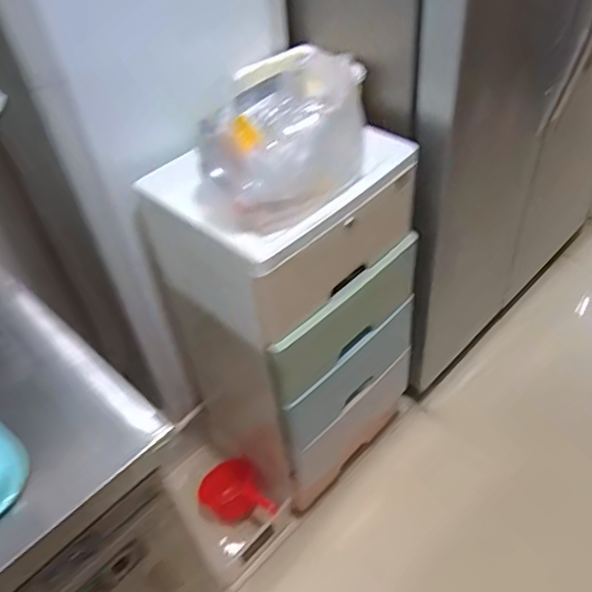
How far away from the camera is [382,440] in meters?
1.57

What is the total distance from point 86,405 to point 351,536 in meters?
0.88

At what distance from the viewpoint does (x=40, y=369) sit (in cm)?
76.6

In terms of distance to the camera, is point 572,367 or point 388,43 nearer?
point 388,43

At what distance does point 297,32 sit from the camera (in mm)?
1111

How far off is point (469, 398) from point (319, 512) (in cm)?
54.4

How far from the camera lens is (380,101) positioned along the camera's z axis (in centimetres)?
106.3

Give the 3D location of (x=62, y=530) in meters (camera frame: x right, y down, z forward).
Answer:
(-0.246, 0.247, 0.612)

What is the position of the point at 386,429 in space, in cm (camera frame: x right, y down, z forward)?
(24.7, 36.3, 157.8)

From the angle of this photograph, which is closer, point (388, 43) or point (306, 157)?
point (306, 157)

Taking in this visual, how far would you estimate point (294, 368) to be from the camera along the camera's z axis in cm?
100.7

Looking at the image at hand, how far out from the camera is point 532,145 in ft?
4.30

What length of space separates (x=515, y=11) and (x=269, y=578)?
48.73 inches

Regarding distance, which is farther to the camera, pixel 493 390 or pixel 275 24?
pixel 493 390

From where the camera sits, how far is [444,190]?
1.11 m

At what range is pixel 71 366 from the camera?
29.66 inches

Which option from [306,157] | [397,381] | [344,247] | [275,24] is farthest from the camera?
[397,381]

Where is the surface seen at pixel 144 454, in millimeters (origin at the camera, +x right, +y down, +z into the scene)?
(-170, 178, 652)

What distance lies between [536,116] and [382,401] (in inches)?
27.84

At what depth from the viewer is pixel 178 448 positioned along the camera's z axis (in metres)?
1.50

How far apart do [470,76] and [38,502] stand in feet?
2.97

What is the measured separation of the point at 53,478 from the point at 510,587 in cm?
81.3

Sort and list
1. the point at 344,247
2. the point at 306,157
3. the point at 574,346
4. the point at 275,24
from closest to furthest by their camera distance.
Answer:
the point at 306,157
the point at 344,247
the point at 275,24
the point at 574,346
